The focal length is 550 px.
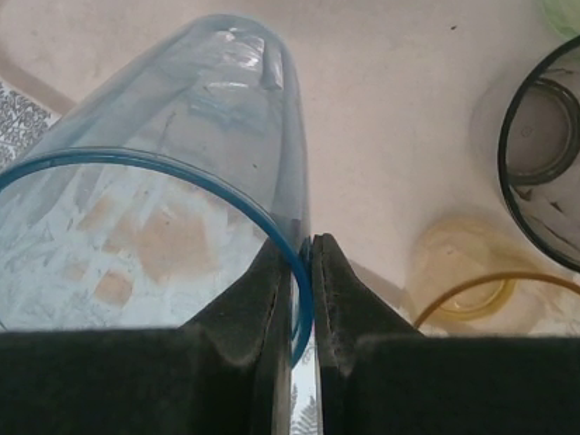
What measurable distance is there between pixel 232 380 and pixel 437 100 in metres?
0.29

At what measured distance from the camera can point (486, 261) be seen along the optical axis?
311 millimetres

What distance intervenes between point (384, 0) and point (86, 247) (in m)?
0.22

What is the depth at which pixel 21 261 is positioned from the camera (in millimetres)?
146

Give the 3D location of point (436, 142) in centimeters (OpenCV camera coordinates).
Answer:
(8.4, -4.3, 31.1)

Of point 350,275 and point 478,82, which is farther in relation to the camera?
point 478,82

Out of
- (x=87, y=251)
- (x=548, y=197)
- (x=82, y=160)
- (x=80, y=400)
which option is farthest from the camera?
(x=548, y=197)

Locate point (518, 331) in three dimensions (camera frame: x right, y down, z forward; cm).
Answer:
(13.6, 6.7, 32.7)

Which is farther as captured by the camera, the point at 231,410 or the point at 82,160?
the point at 82,160

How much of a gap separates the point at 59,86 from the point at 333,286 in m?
0.30

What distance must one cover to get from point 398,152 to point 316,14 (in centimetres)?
9.2

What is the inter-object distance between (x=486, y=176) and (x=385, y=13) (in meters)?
0.11

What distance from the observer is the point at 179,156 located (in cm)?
11.8

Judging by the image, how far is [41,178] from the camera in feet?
0.48

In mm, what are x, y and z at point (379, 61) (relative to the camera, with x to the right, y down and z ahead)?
(51, -89, 307)

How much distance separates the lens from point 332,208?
12.95 inches

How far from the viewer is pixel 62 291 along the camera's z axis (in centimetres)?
15.5

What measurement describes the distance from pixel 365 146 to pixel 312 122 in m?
0.03

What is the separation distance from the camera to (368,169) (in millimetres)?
321

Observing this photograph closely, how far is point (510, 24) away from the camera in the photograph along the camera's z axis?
11.49 inches

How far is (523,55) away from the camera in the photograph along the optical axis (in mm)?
294

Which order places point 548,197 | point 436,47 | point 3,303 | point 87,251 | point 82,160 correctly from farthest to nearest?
point 436,47 → point 548,197 → point 87,251 → point 3,303 → point 82,160

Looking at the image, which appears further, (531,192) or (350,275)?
(531,192)
